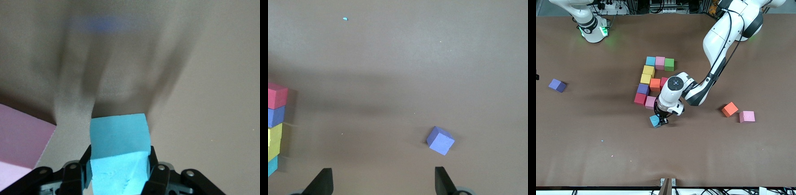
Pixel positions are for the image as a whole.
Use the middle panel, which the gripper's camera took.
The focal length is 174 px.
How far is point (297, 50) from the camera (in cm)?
53.0
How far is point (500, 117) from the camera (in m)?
0.568
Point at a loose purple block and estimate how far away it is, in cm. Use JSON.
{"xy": [440, 140], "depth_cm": 53.6}
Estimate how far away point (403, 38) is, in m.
0.513
